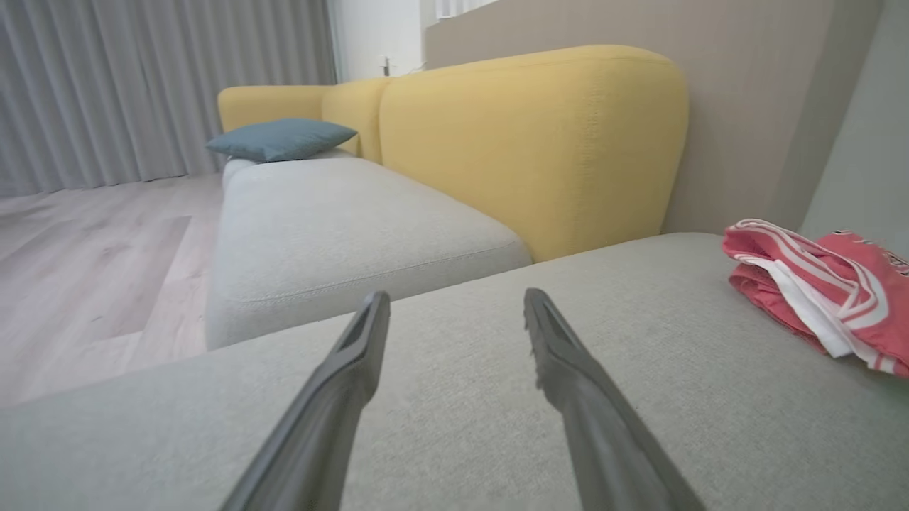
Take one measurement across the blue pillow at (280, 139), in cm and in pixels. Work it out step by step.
Physical size ≈ 65.5 cm
Opposite edges: (207, 147), (356, 132)
Apparent size = sqrt((356 - 207)^2 + (147 - 132)^2) = 150 px
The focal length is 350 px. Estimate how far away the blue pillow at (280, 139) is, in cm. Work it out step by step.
Distance = focal length * physical size / apparent size = 350 * 65.5 / 150 = 152.8 cm
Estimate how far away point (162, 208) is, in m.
2.039
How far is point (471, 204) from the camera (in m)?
0.910
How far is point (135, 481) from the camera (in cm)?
19.5
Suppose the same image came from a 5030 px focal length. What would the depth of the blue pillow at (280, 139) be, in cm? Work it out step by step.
Distance = focal length * physical size / apparent size = 5030 * 65.5 / 150 = 2196.4 cm
